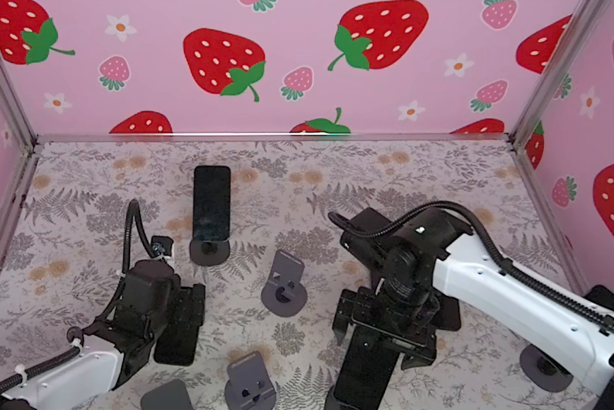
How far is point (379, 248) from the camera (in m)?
0.631
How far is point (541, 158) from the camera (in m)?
1.197
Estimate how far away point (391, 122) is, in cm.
125.1
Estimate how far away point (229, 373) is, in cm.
77.7
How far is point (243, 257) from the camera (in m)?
1.031
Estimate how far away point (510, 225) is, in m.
1.078
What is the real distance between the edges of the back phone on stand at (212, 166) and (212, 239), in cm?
14.0
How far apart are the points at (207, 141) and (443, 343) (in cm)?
66.5
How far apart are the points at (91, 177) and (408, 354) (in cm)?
77.7
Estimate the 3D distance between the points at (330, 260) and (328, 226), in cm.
8.1
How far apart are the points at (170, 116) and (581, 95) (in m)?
0.887
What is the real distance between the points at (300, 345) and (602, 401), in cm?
52.7
